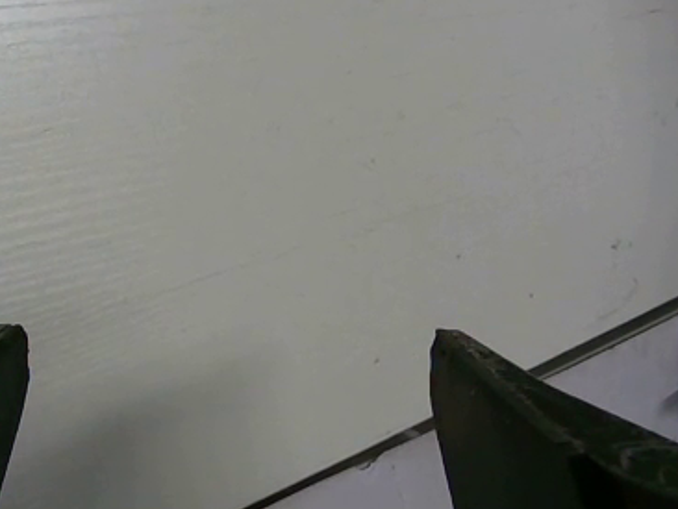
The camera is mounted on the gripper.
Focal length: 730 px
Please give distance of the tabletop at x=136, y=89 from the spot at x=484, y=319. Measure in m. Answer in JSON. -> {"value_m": 0.189}
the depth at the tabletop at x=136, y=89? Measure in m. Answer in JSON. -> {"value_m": 0.235}
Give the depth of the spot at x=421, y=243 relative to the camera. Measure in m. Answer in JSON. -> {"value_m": 0.314}
